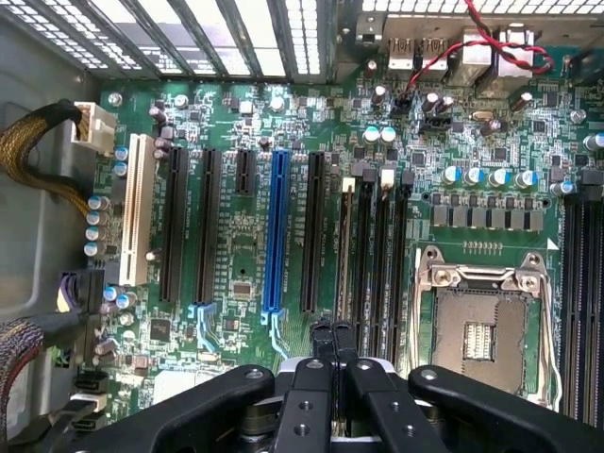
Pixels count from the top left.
[request] Looking at this photo, what's the depth of the spot at (452,346)? No need to be exact. Don't use digits.
[reply] Twenty centimetres.
[request] What's the distance to the spot at (112,414) from the camera position? No need to be exact. Don't use digits.
[reply] Twenty-two centimetres.
[request] how far away is the spot at (340,88) from the camera in this shot
No need to be exact. Don't use digits.
[reply] Twenty-two centimetres.
[request] Find out if the spot at (196,286) is farther than 40 centimetres from the camera
(yes/no)
[reply] No.
[request] Is the spot at (215,344) less than 30 centimetres out from the lens? (yes/no)
[reply] Yes.
